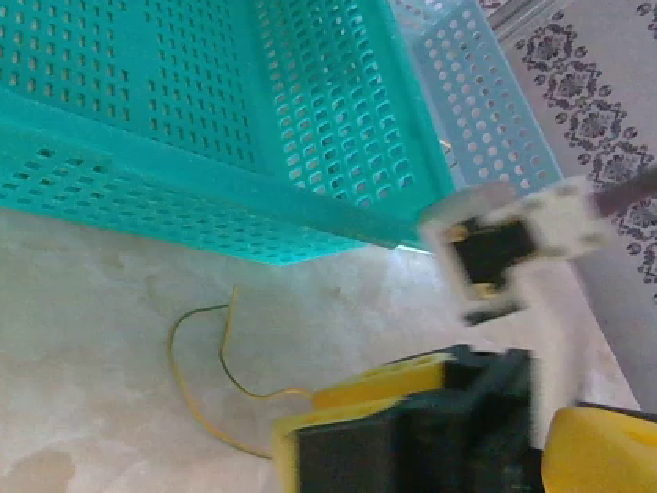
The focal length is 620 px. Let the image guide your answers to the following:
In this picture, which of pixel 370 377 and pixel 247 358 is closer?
pixel 370 377

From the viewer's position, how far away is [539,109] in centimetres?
80.8

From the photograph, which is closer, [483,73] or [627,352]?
[483,73]

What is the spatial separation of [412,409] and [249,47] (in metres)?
0.334

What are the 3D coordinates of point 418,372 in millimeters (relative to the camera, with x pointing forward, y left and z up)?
(245, -34, -48)

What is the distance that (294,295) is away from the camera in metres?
0.373

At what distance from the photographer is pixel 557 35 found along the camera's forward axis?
79.5 cm

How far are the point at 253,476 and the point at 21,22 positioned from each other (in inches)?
10.49

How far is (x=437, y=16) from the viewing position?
64.0 cm

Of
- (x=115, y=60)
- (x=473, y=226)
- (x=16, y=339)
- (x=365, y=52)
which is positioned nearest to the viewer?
(x=473, y=226)

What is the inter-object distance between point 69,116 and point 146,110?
0.176 meters

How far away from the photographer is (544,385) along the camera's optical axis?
0.182 metres

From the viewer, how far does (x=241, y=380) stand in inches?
12.47

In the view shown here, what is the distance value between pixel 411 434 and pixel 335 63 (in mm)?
273

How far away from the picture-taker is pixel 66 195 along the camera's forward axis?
0.243m

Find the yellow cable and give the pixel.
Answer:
[181,380]

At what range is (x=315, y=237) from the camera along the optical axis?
0.998ft

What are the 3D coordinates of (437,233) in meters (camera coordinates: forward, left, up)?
(0.194, -0.033, 0.004)
